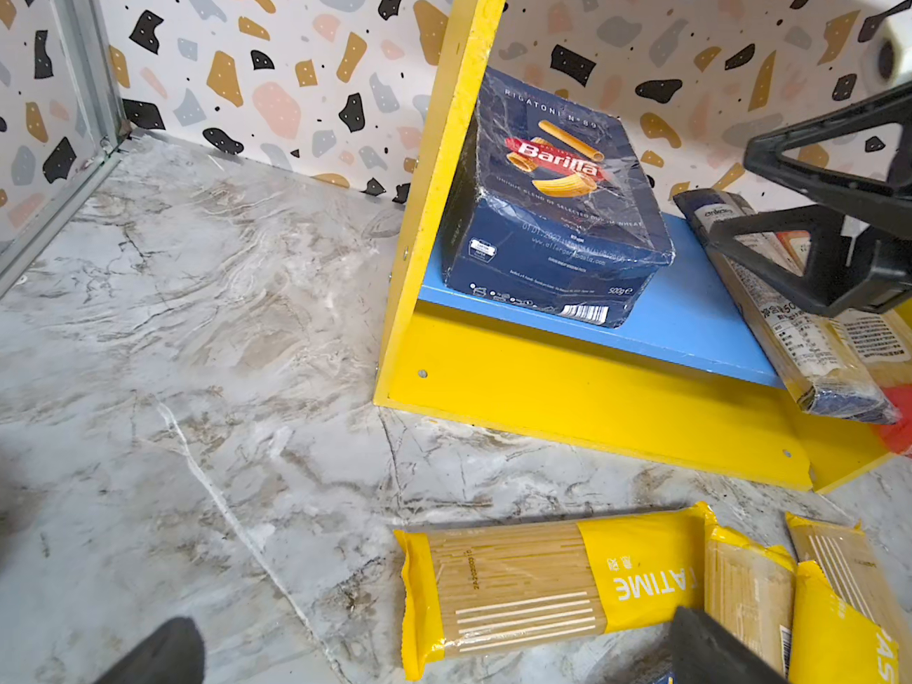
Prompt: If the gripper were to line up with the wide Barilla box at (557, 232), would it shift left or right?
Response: Right.

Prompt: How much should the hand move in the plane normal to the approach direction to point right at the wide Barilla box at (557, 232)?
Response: Right by 0.078 m, then up by 0.031 m.

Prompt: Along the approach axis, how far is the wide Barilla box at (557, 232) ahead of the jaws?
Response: 0.238 m.

